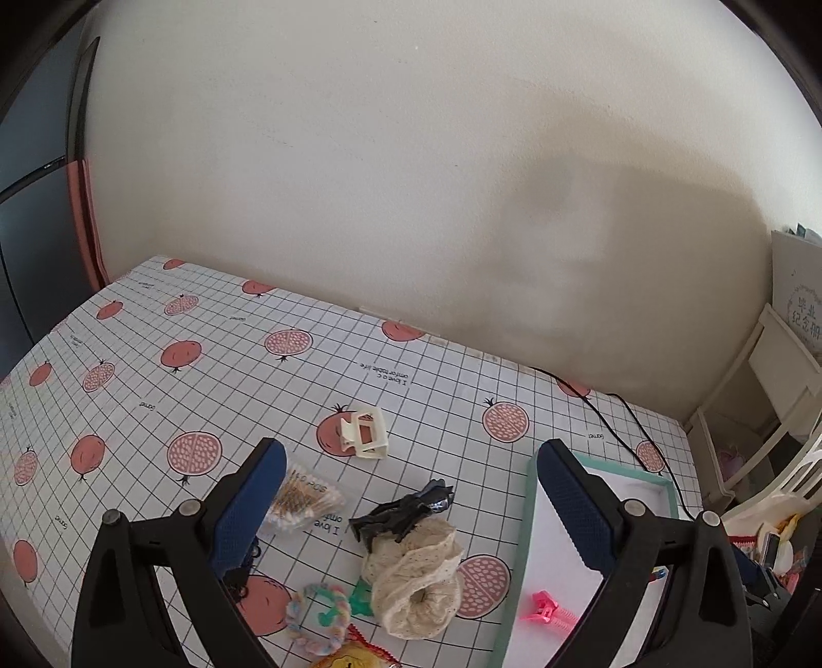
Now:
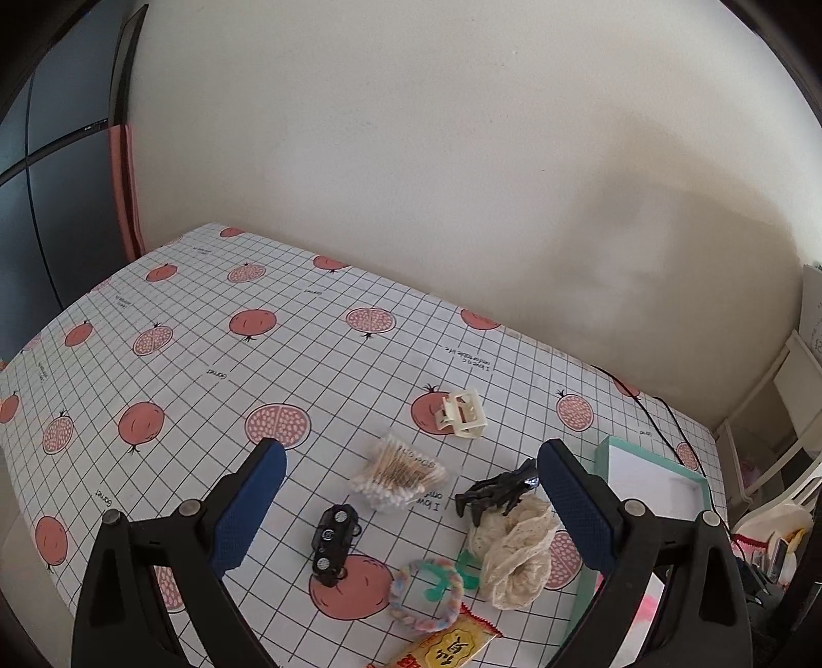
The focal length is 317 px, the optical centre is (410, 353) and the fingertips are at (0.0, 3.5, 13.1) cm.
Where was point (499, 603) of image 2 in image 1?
[398, 632]
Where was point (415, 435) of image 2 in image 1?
[319, 458]
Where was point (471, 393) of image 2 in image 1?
[376, 412]
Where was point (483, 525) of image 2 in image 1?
[375, 552]
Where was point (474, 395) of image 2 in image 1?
[377, 413]
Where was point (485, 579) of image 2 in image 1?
[375, 608]
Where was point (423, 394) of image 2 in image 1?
[330, 415]
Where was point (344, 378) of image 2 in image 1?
[255, 403]
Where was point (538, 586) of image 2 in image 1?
[443, 616]
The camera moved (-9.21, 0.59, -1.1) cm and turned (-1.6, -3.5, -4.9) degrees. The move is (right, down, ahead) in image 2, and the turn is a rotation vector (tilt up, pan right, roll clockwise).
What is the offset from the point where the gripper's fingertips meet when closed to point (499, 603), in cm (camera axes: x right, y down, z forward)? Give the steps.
In image 1: (398, 632)
Lens distortion: too large to triangulate
Depth ≈ 19.7 cm
Right of the camera ≈ 7.5 cm
Down from the camera ≈ 21.0 cm
Offset = (right, down, depth) − fingertips = (7.5, 21.0, 19.7) − (0.0, 3.5, 13.1) = (7.5, 17.5, 6.6) cm
Would closing now pinch that exact spot? no
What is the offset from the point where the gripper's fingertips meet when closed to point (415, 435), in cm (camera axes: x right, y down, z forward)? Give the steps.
In image 1: (319, 458)
Lens distortion: too large to triangulate
Depth ≈ 33.3 cm
Right of the camera ≈ 0.6 cm
Down from the camera ≈ 8.8 cm
Offset = (right, down, depth) − fingertips = (0.6, 8.8, 33.3) − (0.0, 3.5, 13.1) = (0.6, 5.3, 20.2) cm
Would closing now pinch that exact spot? no
